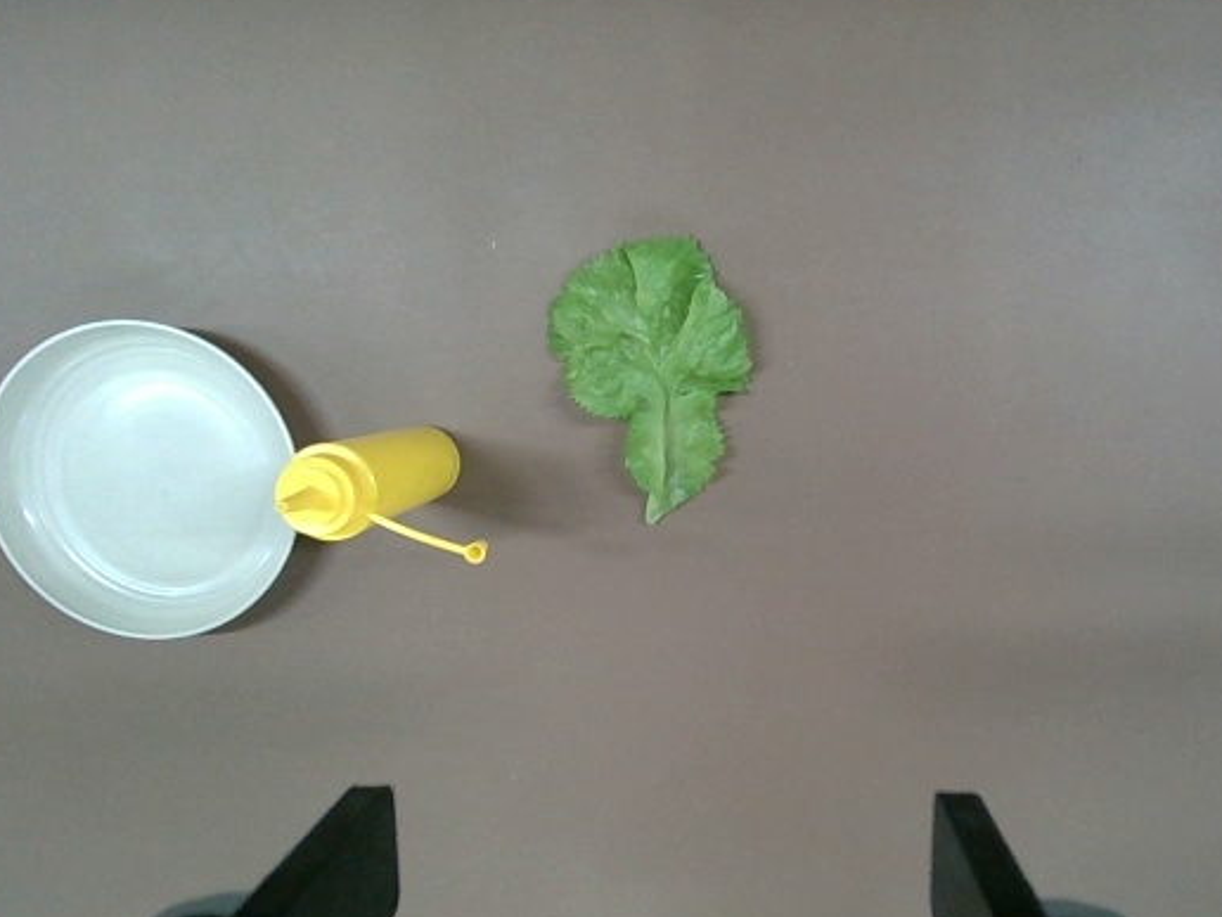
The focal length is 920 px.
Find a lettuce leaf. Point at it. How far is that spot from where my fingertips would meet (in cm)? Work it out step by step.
Where the fingertips would meet: pixel (672, 814), depth ≈ 16.4 cm
Lettuce leaf: pixel (652, 356), depth ≈ 55.4 cm
Ahead = object depth - fingertip depth = 55.4 - 16.4 = 39.0 cm
Right of the fingertips ≈ -3.8 cm
Down from the fingertips ≈ -13.4 cm
Straight-line distance = √(ahead² + right² + down²) = √(39.0² + (-3.8)² + (-13.4)²) = 41.4 cm
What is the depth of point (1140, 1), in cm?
53.4
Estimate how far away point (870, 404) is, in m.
0.57
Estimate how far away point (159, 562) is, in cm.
58.4
